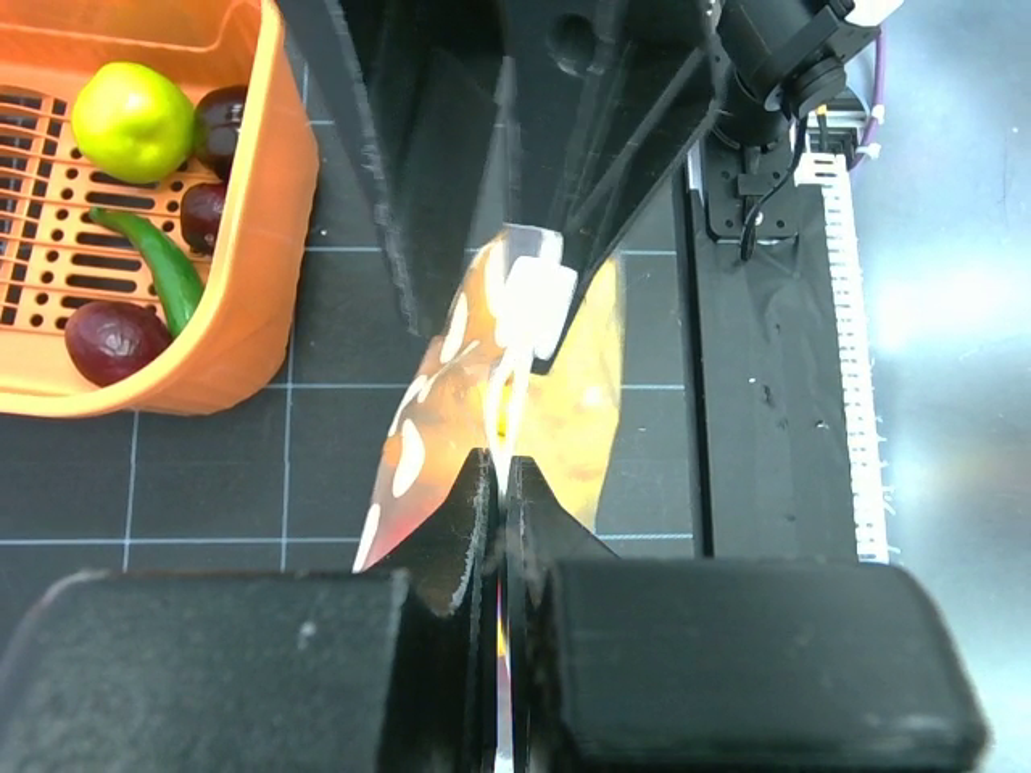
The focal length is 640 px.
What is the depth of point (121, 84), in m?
0.39
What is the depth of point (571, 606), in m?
0.04
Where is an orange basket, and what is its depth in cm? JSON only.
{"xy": [62, 264], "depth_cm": 43.8}
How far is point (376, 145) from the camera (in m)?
0.13
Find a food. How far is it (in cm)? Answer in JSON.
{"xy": [131, 113], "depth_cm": 38.9}
